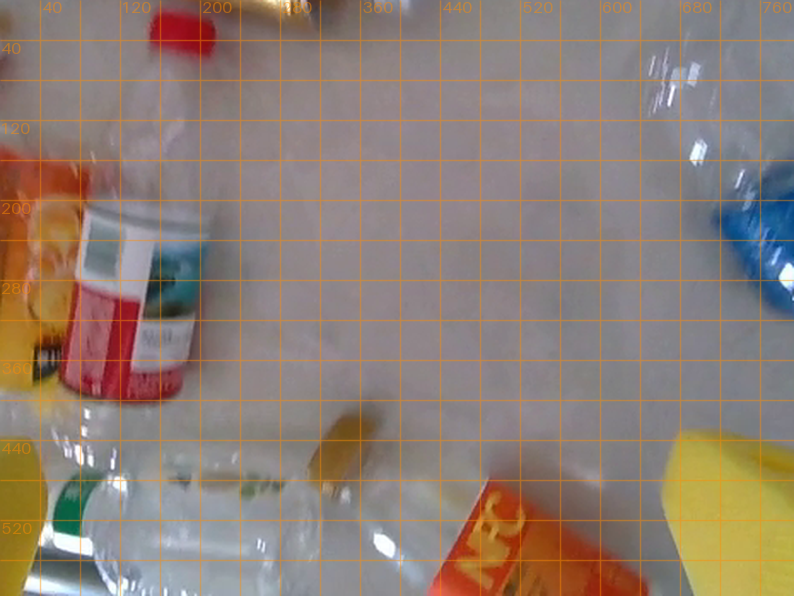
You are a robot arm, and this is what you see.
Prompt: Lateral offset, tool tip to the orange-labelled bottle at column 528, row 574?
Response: Right: 7.4 centimeters

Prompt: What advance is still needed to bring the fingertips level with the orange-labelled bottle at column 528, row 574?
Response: 10.9 centimeters

